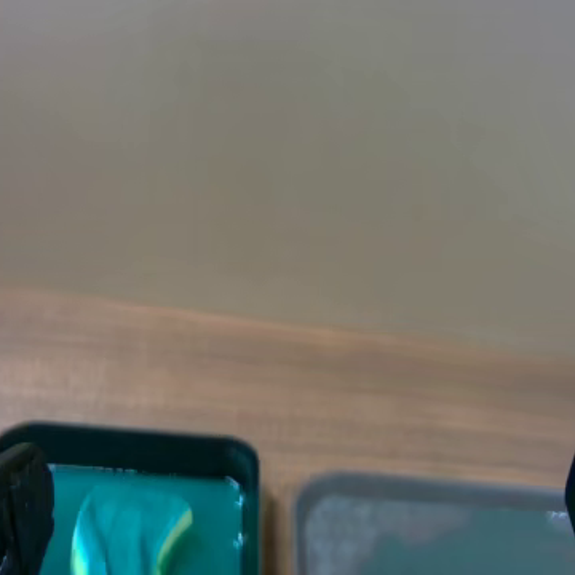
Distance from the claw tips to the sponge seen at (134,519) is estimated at 28 centimeters.
